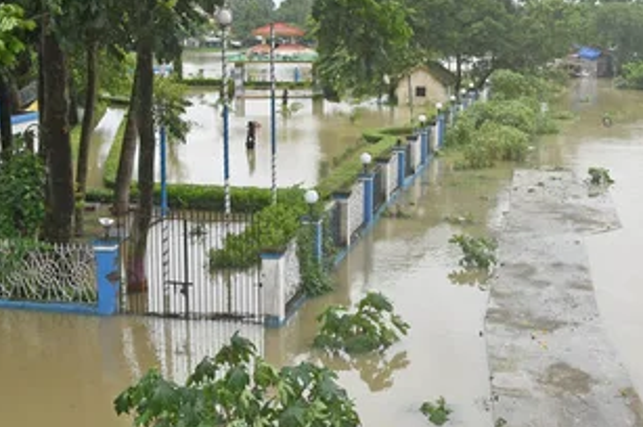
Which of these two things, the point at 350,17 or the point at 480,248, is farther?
the point at 480,248

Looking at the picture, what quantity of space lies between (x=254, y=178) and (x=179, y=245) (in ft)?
25.4

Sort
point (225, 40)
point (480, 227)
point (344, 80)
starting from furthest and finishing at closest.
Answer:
point (344, 80) → point (480, 227) → point (225, 40)

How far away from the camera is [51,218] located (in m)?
12.4

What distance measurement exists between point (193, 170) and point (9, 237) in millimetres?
11676

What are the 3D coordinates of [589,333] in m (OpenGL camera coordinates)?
(3.12, -1.40, -10.68)

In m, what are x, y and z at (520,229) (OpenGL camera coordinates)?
(3.48, -0.28, -16.07)

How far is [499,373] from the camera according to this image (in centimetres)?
952

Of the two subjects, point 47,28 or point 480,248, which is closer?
point 47,28

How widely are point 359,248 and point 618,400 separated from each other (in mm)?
6834

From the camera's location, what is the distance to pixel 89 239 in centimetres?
1275

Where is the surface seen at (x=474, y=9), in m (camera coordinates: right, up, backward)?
(5.88, 7.87, -35.19)

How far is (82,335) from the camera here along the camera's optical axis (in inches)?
431

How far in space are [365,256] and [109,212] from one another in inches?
194

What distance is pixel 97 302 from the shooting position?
11.5 m

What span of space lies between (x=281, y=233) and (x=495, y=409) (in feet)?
13.4

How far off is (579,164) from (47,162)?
15.5m

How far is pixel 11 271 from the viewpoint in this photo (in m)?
11.9

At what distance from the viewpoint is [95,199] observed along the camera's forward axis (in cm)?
1790

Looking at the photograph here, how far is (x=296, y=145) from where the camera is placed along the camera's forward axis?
28106 millimetres

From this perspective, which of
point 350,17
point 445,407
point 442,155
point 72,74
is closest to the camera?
point 445,407

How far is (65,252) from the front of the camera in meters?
11.7

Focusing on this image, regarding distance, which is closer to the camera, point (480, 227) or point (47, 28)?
point (47, 28)
